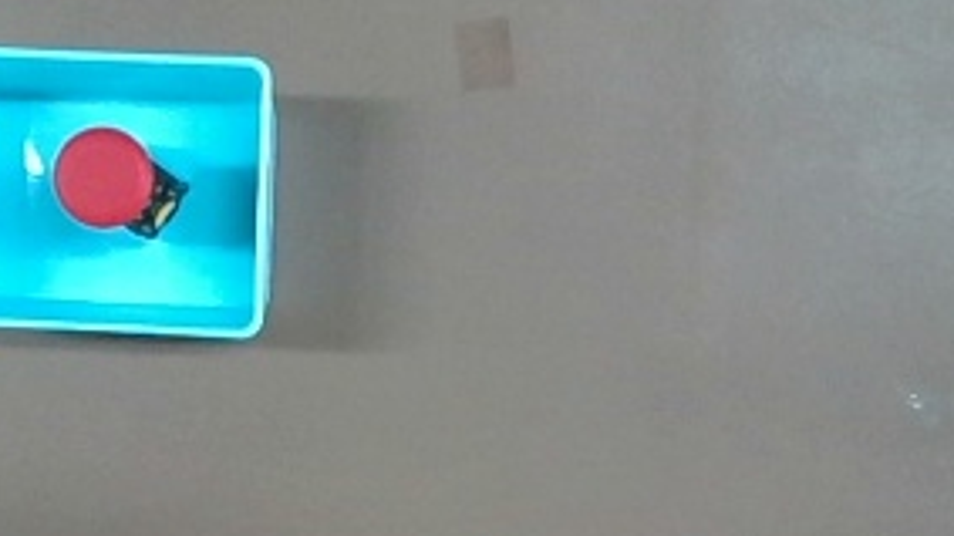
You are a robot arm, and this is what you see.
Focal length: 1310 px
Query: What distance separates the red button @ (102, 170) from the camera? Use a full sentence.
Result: The distance from the camera to the red button @ (102, 170) is 50.3 cm.
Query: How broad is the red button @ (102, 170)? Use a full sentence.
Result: Measured across, the red button @ (102, 170) comes to 3.8 cm.
